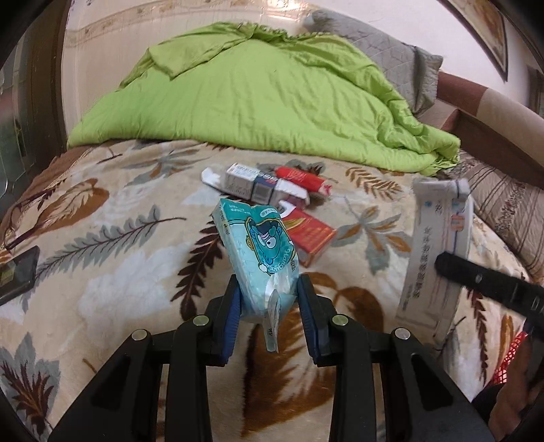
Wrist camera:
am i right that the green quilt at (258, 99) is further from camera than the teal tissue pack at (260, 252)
yes
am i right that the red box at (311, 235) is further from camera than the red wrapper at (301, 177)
no
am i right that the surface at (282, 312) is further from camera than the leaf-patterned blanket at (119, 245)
no
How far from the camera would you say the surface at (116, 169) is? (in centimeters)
around 30.1 cm
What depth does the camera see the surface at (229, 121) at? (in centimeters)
around 42.5 cm
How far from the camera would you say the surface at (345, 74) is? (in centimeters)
around 55.1 cm
